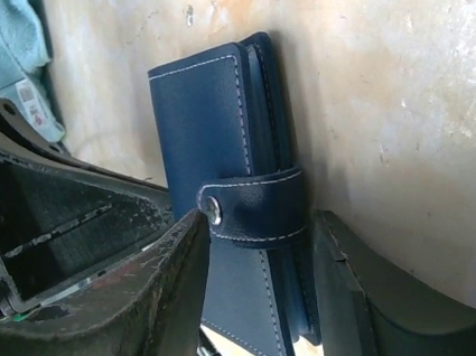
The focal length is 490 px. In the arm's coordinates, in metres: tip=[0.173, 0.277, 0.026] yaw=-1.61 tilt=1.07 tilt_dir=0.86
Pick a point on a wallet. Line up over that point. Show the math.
Wallet: pixel (234, 172)
Spot straight below the gripper: (262, 217)
Gap right in the image ≈ -0.013 m
Gap up in the image ≈ 0.010 m
Image right, in the arm's axes = (cos(yaw), sin(yaw)) = (cos(-1.61), sin(-1.61)) = (-0.039, -0.999)
Image up, in the arm's axes = (-sin(yaw), cos(yaw)) = (0.999, -0.039)
Move = gap right × image right + gap up × image up = -0.013 × (-0.039, -0.999) + 0.010 × (0.999, -0.039) = (0.010, 0.013) m
New position = tip + move = (0.173, 0.277) + (0.010, 0.013) = (0.183, 0.290) m
Length of the move = √(0.010² + 0.013²) = 0.016 m
Already lined up (within 0.02 m)? 0.016 < 0.02, so yes
